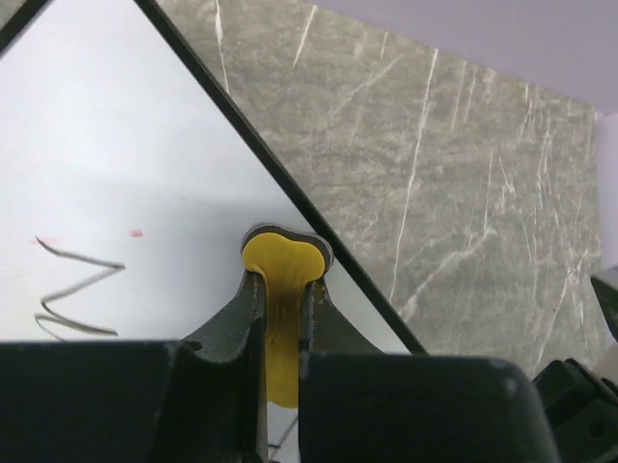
- Which of these two is further from the camera: the small yellow eraser located at (280,255), the surface at (405,173)? Tell me briefly.
- I'd go with the surface at (405,173).
- I need to know which of the surface at (546,263) and the surface at (317,266) is farther from the camera. Tell me briefly.
- Looks like the surface at (546,263).
- how far away is the surface at (562,135) from the camera in this shot
Tell me briefly.
- It's 50.8 centimeters away.
- how far the small yellow eraser located at (280,255) from the surface at (447,332)
Tell me briefly.
- About 31.3 centimeters.
- Tell me how far into the scene the surface at (578,220) sits, measured from the camera. Tell me briefly.
- Looks like 51.7 centimeters.
